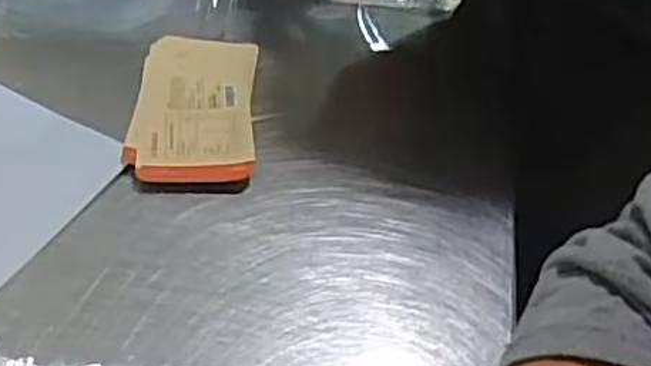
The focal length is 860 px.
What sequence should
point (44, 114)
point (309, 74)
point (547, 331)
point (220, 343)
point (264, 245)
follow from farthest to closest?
point (309, 74) → point (44, 114) → point (264, 245) → point (220, 343) → point (547, 331)

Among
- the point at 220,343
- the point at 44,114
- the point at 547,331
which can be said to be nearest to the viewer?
the point at 547,331

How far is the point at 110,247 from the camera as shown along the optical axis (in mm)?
593

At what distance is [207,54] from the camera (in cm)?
73.2

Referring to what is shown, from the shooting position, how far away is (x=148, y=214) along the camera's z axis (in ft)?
2.032

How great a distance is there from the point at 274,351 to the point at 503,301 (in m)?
0.161

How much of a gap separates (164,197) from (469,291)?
226 mm

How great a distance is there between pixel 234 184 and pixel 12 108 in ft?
0.637

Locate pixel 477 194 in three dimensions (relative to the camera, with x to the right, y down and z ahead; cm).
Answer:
(11.5, 0.8, 66.4)

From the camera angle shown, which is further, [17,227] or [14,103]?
[14,103]

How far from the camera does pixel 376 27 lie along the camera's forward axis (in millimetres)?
797

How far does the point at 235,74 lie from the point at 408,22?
0.598 ft

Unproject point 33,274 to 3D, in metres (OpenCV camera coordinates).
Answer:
(-0.195, 0.061, 0.569)

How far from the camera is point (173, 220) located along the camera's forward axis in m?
0.617

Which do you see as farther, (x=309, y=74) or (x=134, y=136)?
(x=309, y=74)

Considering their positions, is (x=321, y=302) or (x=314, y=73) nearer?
(x=321, y=302)

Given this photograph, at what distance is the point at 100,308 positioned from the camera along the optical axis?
1.828 feet

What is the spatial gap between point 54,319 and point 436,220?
10.98 inches

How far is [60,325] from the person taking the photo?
542mm

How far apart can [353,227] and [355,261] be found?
0.032 metres

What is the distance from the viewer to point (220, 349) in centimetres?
54.5

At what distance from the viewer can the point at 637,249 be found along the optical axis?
354 mm

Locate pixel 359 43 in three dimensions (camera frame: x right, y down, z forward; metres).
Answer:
(0.031, -0.129, 0.795)
